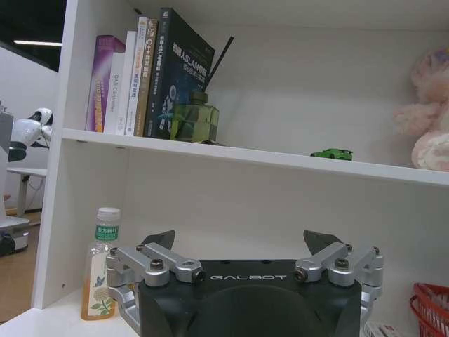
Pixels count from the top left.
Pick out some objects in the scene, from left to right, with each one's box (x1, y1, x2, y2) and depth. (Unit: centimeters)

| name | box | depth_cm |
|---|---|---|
| purple book | [86, 35, 125, 132] | 56.2 |
| white book | [104, 53, 125, 134] | 55.6 |
| white book | [115, 31, 137, 135] | 54.7 |
| white book | [125, 17, 149, 136] | 53.9 |
| brown book | [134, 19, 158, 136] | 53.6 |
| black book | [144, 8, 215, 139] | 59.3 |
| green glass diffuser bottle | [170, 92, 219, 143] | 57.5 |
| green toy car | [311, 148, 353, 161] | 48.5 |
| pink plush toy | [394, 48, 449, 171] | 51.3 |
| red plastic basket | [410, 283, 449, 337] | 50.4 |

